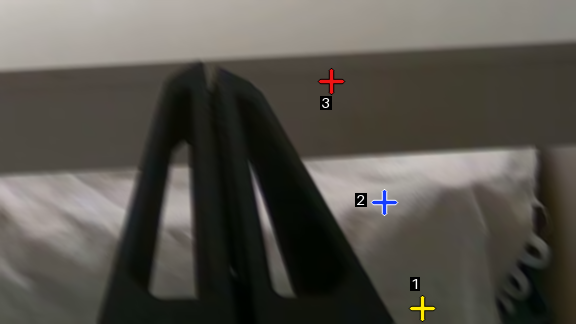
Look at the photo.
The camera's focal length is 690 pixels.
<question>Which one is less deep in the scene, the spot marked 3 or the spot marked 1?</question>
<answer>The spot marked 3</answer>
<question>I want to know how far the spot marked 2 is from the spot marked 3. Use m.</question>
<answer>0.330 meters</answer>
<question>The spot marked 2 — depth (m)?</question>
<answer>0.790 meters</answer>
